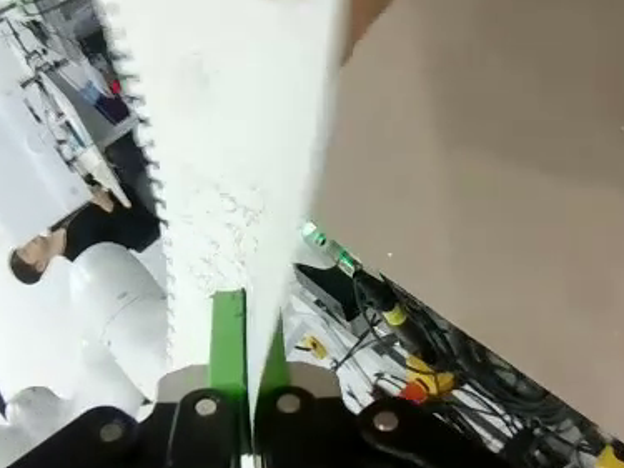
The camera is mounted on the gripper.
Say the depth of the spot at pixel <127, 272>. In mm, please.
787
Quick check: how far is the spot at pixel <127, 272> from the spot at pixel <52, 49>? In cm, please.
192.0
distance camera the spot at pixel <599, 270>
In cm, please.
29.3
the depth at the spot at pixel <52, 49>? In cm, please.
230.3
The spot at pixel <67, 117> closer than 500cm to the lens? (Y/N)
Y
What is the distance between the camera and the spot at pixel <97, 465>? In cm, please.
9.1
